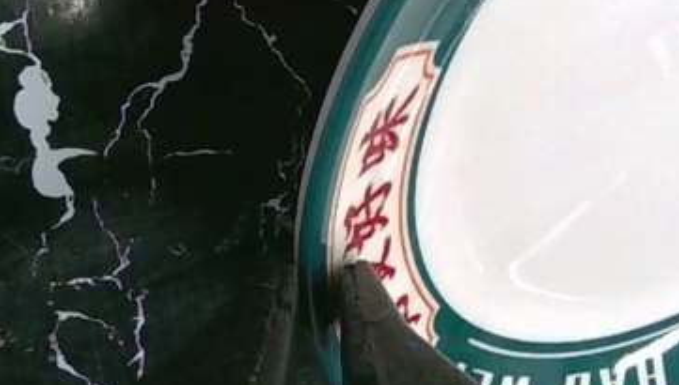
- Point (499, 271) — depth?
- 18.6 cm
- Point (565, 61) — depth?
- 15.6 cm
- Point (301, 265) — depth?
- 13.6 cm
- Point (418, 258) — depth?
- 16.7 cm
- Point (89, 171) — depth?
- 17.0 cm
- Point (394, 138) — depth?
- 13.9 cm
